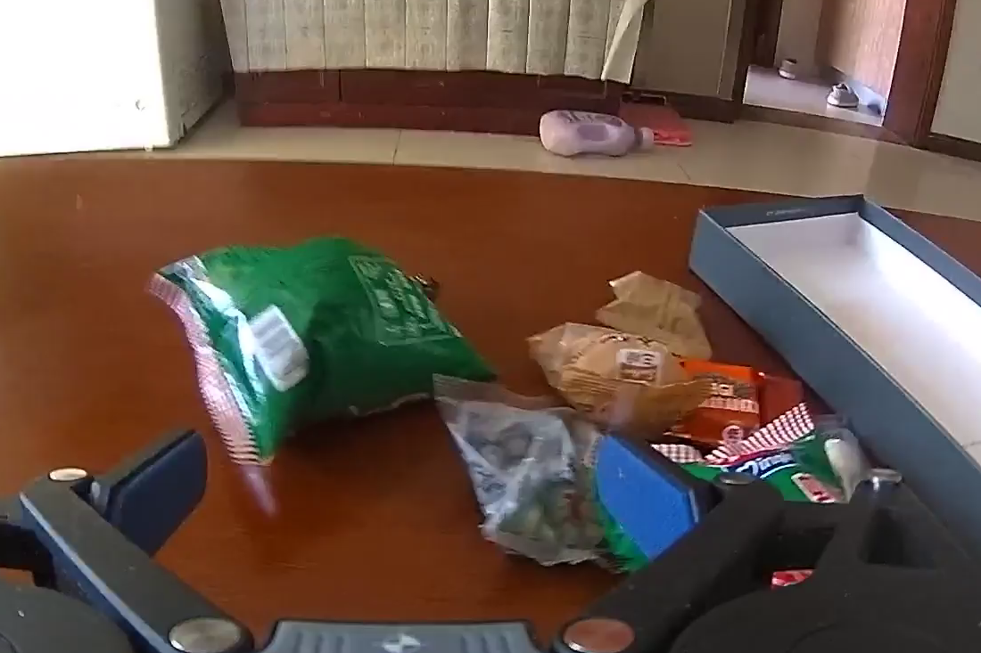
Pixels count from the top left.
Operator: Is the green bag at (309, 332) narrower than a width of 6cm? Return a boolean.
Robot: False
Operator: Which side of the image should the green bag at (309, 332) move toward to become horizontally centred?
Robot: Right
